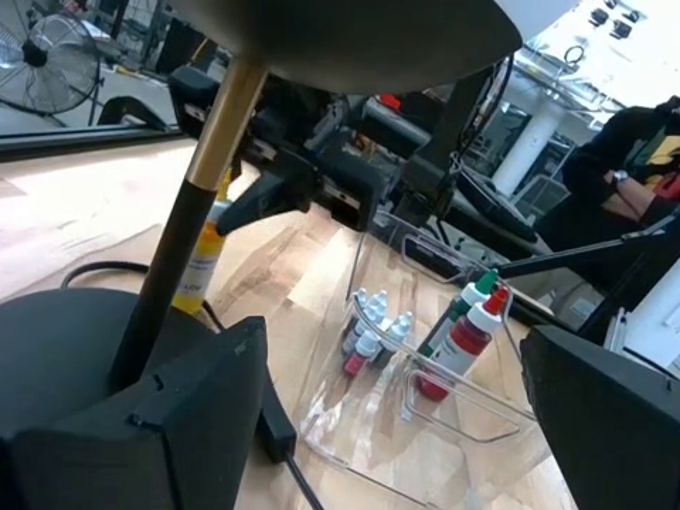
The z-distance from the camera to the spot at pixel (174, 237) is 0.210 meters.
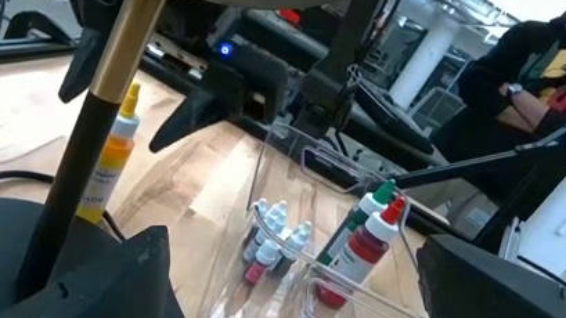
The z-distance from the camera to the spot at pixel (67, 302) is 0.064 meters.
